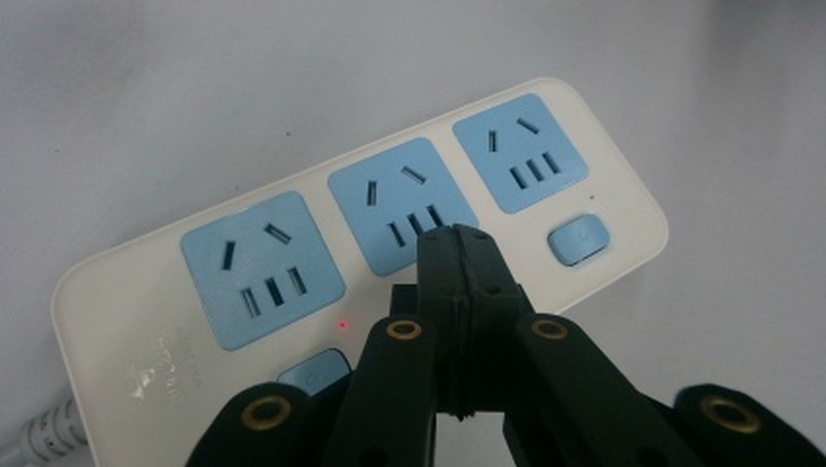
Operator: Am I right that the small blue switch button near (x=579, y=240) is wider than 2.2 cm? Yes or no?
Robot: no
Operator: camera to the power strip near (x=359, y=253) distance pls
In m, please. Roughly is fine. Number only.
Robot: 0.12
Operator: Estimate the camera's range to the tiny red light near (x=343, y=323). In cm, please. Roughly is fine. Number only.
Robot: 11
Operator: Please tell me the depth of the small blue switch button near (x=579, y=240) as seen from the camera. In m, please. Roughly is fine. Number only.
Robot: 0.12
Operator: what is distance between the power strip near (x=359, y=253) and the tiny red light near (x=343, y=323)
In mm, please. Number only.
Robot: 19
